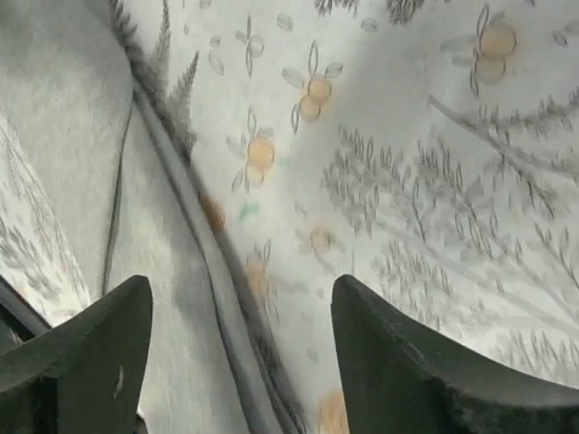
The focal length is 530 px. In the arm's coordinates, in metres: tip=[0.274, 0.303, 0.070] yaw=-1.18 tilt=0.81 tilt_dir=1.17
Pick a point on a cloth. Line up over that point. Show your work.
Cloth: pixel (459, 127)
Where the gripper would land: (349, 221)
Offset right in the image ≈ 0.036 m
Offset up in the image ≈ 0.039 m
Image right, in the arm's axes = (cos(yaw), sin(yaw)) = (cos(-1.18), sin(-1.18)) = (0.381, -0.925)
Image up, in the arm's axes = (-sin(yaw), cos(yaw)) = (0.925, 0.381)
Move = offset right × image right + offset up × image up = 0.036 × (0.381, -0.925) + 0.039 × (0.925, 0.381) = (0.050, -0.018) m
New position = tip + move = (0.274, 0.303) + (0.050, -0.018) = (0.324, 0.285) m
Length of the move = √(0.050² + (-0.018)²) = 0.053 m
Lined up before moving (within 0.02 m)? 0.053 ≥ 0.02, so no
